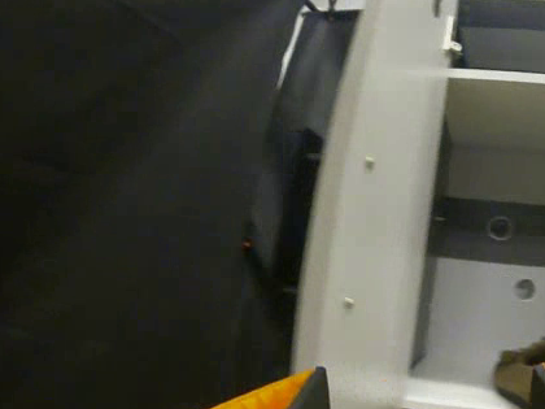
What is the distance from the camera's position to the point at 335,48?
40.82 inches

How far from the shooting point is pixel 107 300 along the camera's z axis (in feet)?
2.445

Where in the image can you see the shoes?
(519, 374)

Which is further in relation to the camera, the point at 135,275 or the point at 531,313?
the point at 135,275

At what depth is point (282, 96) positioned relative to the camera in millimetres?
1039

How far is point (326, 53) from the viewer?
40.90 inches

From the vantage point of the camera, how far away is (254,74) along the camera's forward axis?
3.343 ft

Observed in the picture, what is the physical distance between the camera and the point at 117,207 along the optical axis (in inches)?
30.76

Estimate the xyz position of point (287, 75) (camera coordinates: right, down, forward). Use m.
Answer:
(0.021, -0.376, 1.051)

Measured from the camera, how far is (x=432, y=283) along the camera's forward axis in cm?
65.1

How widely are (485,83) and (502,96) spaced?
0.039m

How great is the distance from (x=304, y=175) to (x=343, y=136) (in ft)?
2.461

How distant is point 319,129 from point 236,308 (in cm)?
51.8

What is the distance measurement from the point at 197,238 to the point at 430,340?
523 mm

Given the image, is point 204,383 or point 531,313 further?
point 204,383

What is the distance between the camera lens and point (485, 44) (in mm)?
527

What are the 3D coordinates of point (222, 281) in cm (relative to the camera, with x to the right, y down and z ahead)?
(-12.1, 19.1, 92.9)

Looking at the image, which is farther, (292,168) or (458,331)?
(292,168)
